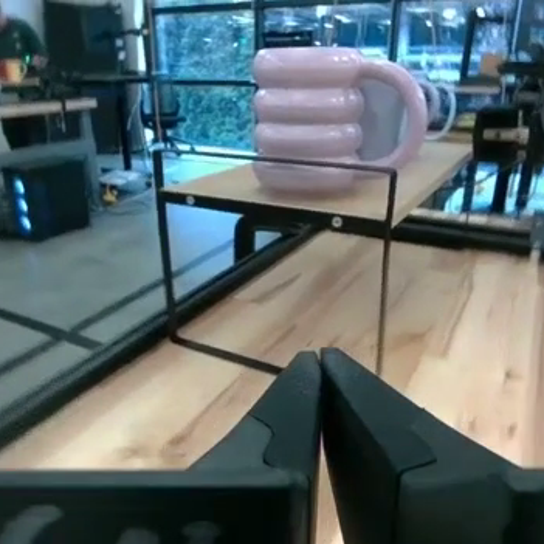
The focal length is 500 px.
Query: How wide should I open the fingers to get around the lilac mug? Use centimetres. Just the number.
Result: 8.1
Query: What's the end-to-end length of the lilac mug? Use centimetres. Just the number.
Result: 12.9
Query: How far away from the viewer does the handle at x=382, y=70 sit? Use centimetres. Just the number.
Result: 36.1
